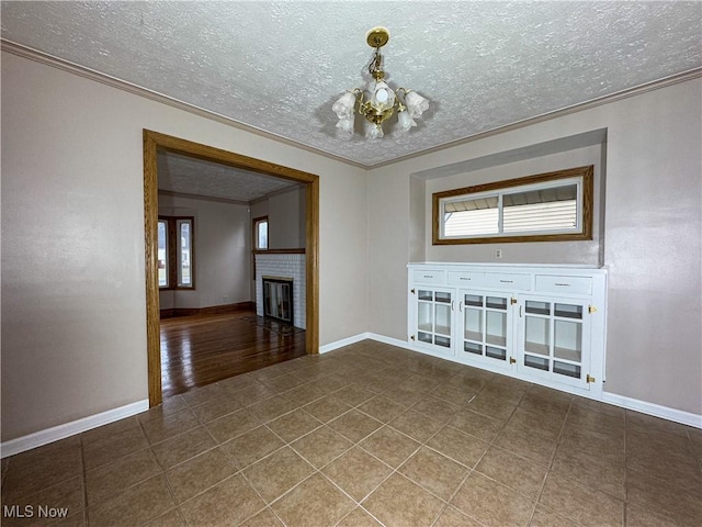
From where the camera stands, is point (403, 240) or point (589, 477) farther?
point (403, 240)

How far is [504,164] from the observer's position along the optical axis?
11.1 feet

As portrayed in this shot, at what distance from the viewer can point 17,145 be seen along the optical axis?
1.83 metres

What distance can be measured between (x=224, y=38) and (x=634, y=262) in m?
3.48

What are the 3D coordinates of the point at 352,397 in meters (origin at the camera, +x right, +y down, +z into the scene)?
(0.01, 1.22, 2.56)

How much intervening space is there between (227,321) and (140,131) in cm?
419

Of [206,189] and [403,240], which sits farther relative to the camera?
[206,189]

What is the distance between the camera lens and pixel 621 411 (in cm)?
233

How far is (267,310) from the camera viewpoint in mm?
6156

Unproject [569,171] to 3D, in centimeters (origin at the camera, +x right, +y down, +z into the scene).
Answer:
(227, -95, 294)

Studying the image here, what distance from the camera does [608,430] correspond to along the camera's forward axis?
207 centimetres

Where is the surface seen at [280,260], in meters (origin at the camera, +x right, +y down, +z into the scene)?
(-1.44, -0.06, 5.76)

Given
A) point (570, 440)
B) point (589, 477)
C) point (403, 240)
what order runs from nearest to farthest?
1. point (589, 477)
2. point (570, 440)
3. point (403, 240)

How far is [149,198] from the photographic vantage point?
2.35m

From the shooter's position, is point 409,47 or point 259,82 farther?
point 259,82

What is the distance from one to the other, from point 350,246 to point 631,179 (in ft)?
9.75

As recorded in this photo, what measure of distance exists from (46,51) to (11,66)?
232 mm

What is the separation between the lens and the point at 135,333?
2.32m

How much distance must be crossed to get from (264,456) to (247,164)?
263 cm

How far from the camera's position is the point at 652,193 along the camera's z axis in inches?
89.5

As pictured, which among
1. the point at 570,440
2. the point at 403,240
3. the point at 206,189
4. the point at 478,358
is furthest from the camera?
the point at 206,189

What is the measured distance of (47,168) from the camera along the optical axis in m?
1.94

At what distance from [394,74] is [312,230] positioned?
2019 mm
